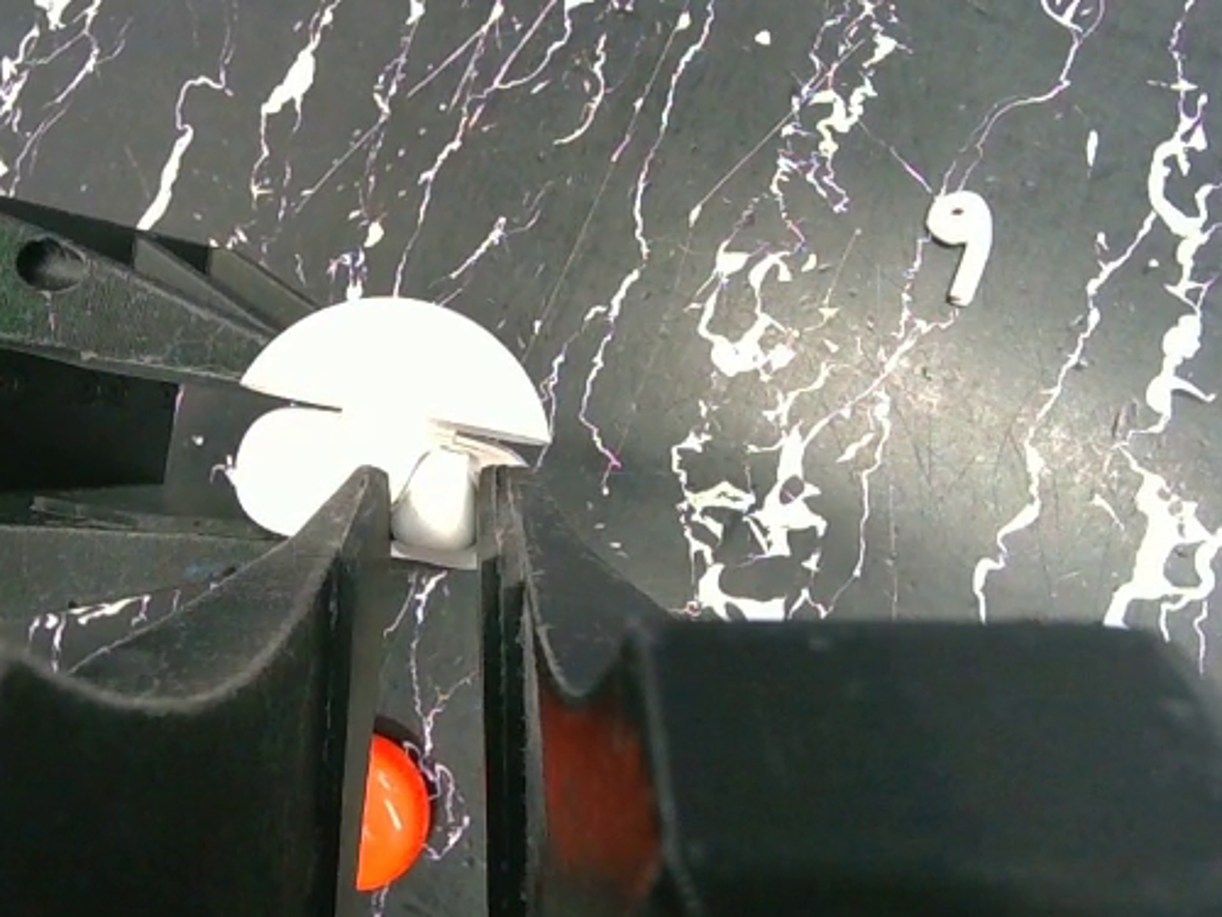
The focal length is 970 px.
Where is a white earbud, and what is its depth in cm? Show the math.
Location: (961, 218)
Edges: (959, 191), (959, 304)
Size in the image = 304 - 191 = 113 px
Real size: about 3.3 cm
Distance = focal length * real size / size in the image = 970 * 3.3 / 113 = 28.3 cm
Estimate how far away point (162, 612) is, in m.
0.359
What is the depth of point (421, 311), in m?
0.144
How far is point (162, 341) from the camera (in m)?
0.155
